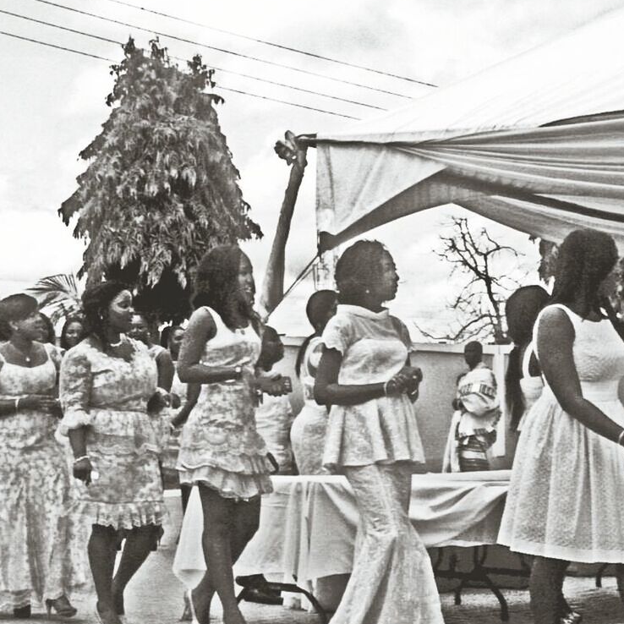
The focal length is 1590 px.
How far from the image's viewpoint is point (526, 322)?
9.03 meters

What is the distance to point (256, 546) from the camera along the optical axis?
9.43m

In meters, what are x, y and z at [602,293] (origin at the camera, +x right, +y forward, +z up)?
(1.31, 7.17, 0.08)

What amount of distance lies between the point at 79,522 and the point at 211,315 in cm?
214

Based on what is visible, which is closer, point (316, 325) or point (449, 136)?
point (449, 136)

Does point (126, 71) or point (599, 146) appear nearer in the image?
point (599, 146)

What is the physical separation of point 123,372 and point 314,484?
51.9 inches

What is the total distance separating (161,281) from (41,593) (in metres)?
54.6

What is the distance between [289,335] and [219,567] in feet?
62.9

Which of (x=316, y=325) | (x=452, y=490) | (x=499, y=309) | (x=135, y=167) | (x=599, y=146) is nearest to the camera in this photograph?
(x=599, y=146)

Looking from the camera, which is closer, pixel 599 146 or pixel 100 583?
pixel 599 146

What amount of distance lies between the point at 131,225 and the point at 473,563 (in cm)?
5459

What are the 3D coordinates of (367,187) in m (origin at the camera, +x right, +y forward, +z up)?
(0.29, 8.31, 0.65)

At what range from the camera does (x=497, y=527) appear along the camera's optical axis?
28.5ft

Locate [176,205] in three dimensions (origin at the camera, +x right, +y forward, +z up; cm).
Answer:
(-554, 6514, 433)

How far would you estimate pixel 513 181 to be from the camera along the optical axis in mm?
7843

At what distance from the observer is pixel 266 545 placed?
9.42 meters

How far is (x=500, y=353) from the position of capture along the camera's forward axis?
23.8 m

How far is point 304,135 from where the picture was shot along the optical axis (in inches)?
331

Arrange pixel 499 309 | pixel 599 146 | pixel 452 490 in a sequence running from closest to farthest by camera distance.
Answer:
1. pixel 599 146
2. pixel 452 490
3. pixel 499 309

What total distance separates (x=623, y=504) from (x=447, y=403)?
20600 millimetres

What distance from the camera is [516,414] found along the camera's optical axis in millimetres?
9964

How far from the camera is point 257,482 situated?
27.7 feet
